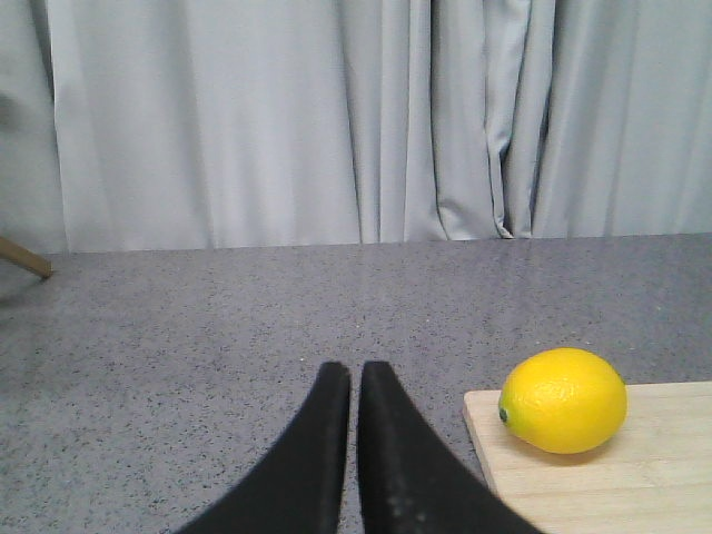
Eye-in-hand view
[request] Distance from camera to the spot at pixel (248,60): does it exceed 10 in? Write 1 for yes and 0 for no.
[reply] 1
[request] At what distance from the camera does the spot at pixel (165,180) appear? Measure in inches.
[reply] 26.6 in
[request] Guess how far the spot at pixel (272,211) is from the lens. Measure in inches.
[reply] 28.0 in
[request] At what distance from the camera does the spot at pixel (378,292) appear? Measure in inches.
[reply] 24.1 in
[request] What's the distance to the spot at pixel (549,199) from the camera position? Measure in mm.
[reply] 727 mm
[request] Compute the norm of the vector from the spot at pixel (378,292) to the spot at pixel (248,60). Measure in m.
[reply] 0.305 m
